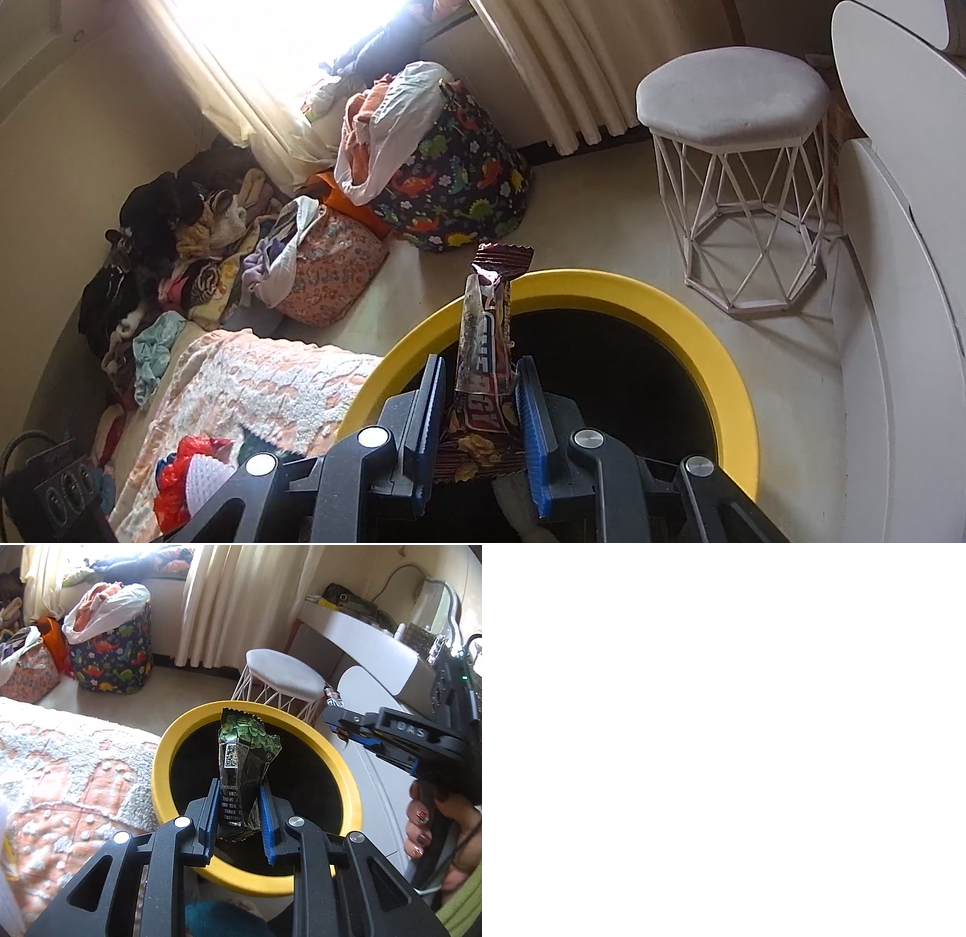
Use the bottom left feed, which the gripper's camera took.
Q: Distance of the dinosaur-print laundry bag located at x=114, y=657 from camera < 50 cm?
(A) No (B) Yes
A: A
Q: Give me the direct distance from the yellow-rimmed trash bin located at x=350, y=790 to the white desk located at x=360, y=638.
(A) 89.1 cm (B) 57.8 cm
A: B
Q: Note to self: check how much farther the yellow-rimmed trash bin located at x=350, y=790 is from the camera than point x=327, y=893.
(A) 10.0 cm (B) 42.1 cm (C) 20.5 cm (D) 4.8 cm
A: C
